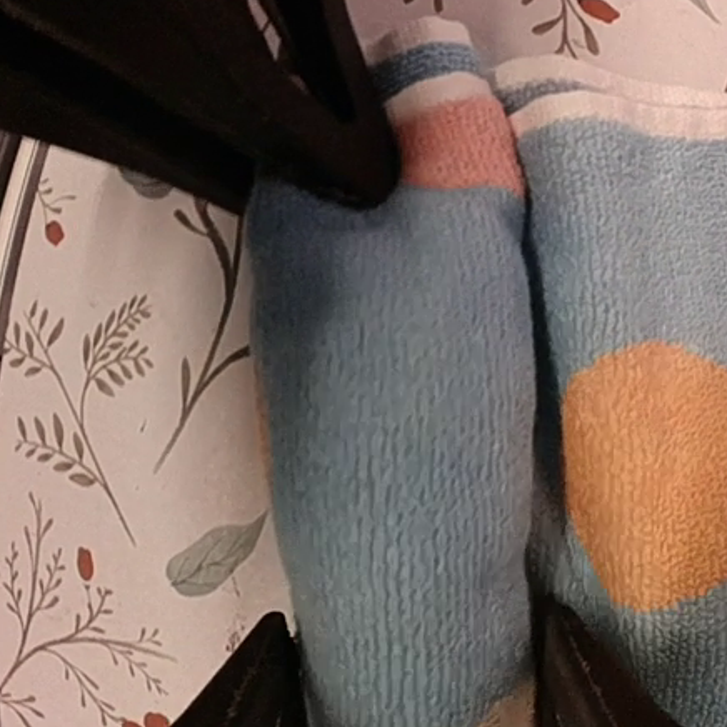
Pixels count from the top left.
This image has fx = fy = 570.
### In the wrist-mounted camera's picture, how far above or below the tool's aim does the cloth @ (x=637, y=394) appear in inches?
1.7 inches up

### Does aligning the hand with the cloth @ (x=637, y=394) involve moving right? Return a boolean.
true

